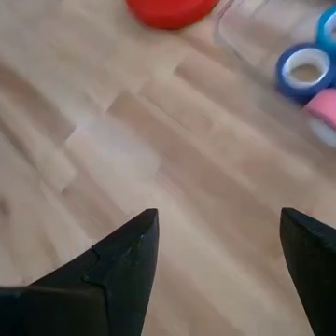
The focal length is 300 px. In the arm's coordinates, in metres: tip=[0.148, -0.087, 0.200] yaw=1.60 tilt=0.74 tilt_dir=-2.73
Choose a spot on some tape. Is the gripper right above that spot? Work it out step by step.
Tape: pixel (330, 69)
Where the gripper would land: (273, 250)
Offset right in the picture: about 0.072 m
Offset up in the picture: about 0.174 m
Picture right, in the arm's axes = (cos(yaw), sin(yaw)) = (cos(1.60), sin(1.60)) = (-0.029, 1.000)
Picture up, in the arm's axes = (-sin(yaw), cos(yaw)) = (-1.000, -0.029)
Move = offset right * picture right + offset up * picture up = 0.072 * (-0.029, 1.000) + 0.174 * (-1.000, -0.029) = (-0.176, 0.067) m
Goal = tip + move = (0.148, -0.087) + (-0.176, 0.067) = (-0.028, -0.020) m
Distance to move = sqrt((-0.176)^2 + 0.067^2) = 0.188 m
Lined up (within 0.02 m)? 0.188 >= 0.02, so no
